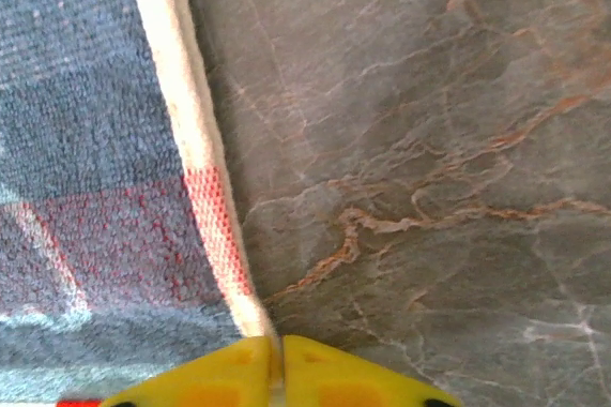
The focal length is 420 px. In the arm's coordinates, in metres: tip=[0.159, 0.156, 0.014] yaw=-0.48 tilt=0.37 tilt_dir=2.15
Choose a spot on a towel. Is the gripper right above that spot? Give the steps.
Towel: at (88, 262)
Going straight down, the gripper lands at: (279, 354)
Offset right in the picture ~ -0.048 m
Offset up in the picture ~ 0.017 m
Picture right, in the arm's axes = (cos(yaw), sin(yaw)) = (cos(-0.48), sin(-0.48)) = (0.887, -0.462)
Picture up, in the arm's axes = (-sin(yaw), cos(yaw)) = (0.462, 0.887)
Move = offset right * picture right + offset up * picture up = -0.048 * (0.887, -0.462) + 0.017 * (0.462, 0.887) = (-0.035, 0.037) m
New position = tip + move = (0.159, 0.156) + (-0.035, 0.037) = (0.124, 0.193) m
Length of the move = sqrt((-0.035)**2 + 0.037**2) = 0.051 m
Lined up (within 0.02 m)? 0.051 >= 0.02, so no
